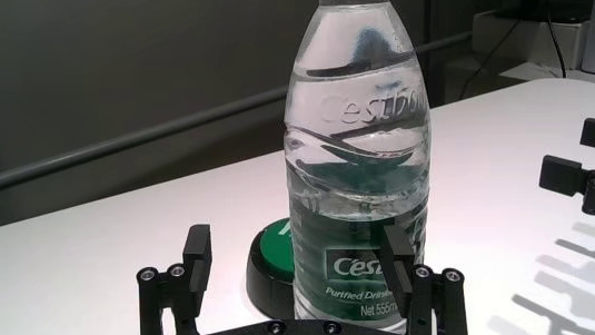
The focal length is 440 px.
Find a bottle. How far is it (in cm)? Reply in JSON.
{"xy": [357, 144], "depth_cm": 17.5}
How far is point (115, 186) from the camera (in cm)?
94.1
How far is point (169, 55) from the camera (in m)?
0.911
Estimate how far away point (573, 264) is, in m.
0.305
